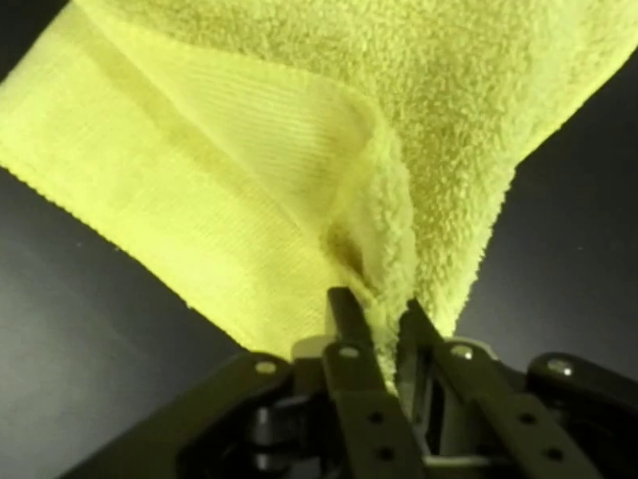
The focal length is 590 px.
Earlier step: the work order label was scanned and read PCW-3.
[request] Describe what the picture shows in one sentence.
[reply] A black robotic gripper is pinching a folded yellow cloth over a dark, smooth surface.
[request] Let me know the depth of point (180,287). In inches, please. A rough figure will do. Write numbers in words.
[reply] seven inches
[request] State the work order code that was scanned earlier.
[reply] PCW-3
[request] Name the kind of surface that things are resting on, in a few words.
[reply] A smooth, dark surface
[request] How far does the towel at (455,74) lie from the point of view of this shot? In inches, please. A rough figure will do. Write numbers in words.
[reply] six inches
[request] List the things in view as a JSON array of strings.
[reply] ["yellow cloth", "black gripper", "dark surface"]
[request] the depth at point (276,138)? In inches, please. A rough figure will do. Write numbers in words.
[reply] six inches
